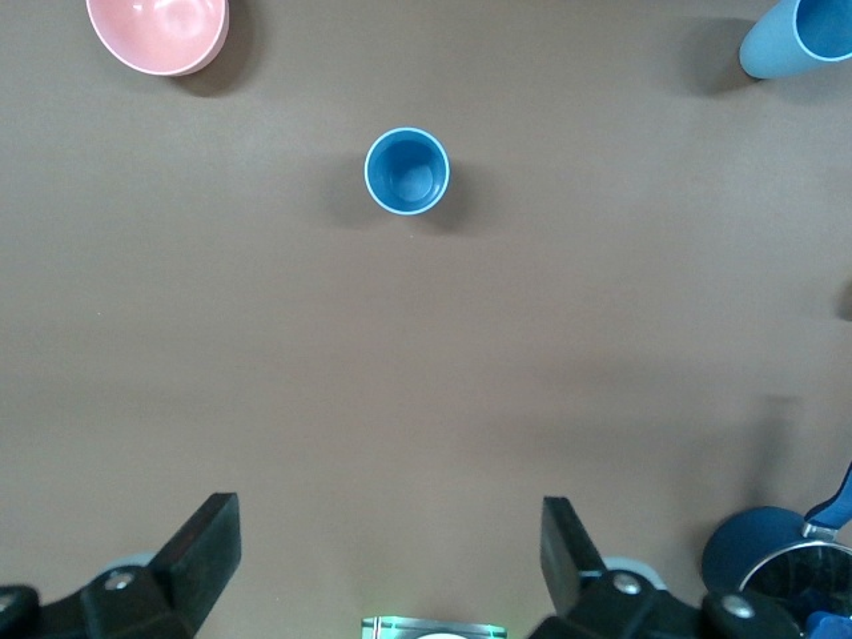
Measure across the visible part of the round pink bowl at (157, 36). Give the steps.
Real size ≈ 12.2 cm
Edges: (100, 37), (225, 37)
Apparent size = 225 - 100 = 125 px
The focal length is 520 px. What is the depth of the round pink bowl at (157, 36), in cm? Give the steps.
Distance from the camera = focal length * real size / apparent size = 520 * 12.2 / 125 = 50.8 cm
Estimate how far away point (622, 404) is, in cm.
63.0
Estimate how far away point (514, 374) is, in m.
0.624
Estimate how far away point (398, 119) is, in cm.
56.6
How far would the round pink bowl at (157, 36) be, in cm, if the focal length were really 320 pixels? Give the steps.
Distance from the camera = focal length * real size / apparent size = 320 * 12.2 / 125 = 31.2 cm
